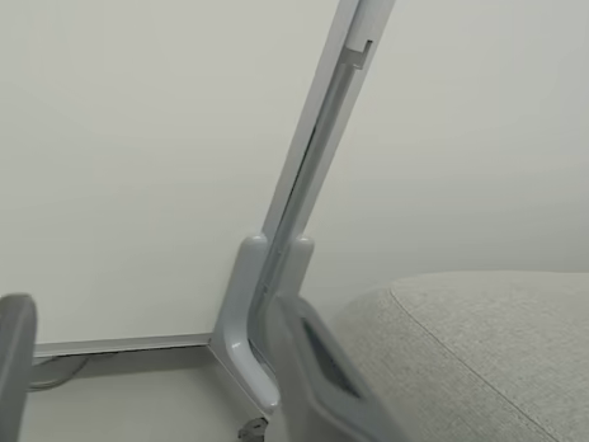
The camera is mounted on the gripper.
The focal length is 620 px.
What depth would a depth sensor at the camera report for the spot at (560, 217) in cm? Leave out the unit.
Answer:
115.2
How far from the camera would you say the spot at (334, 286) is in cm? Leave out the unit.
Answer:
95.1
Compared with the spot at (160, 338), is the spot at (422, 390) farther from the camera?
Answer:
No.
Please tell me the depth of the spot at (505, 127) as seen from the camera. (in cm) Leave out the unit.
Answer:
96.5
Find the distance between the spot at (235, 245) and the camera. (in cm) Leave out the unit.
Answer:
81.3
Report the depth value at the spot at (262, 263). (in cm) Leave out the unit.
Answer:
84.7
